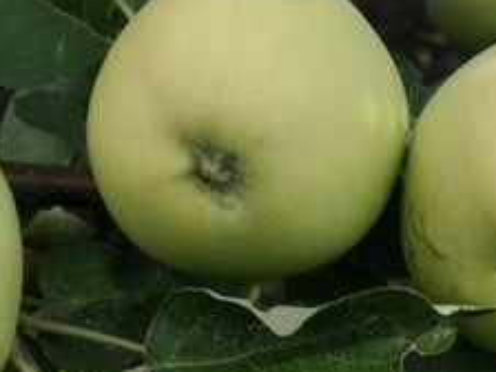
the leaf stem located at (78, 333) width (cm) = 0.2
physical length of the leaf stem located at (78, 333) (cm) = 2.7
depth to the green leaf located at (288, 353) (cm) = 45.2
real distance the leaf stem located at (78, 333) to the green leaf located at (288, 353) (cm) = 5.6
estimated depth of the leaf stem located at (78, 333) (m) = 0.485
